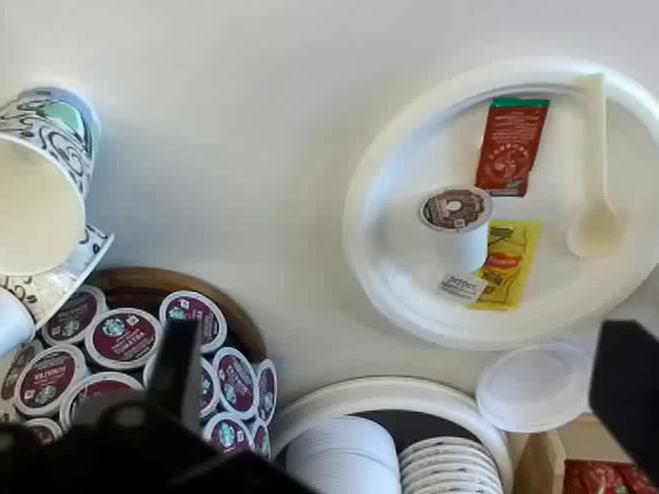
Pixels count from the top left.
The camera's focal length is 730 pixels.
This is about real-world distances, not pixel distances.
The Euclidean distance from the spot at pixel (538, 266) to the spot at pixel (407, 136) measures 0.151 metres.
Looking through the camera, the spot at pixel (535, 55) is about 0.466 metres away.
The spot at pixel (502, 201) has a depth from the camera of 0.516 metres.
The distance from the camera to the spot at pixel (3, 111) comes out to 0.400 metres.
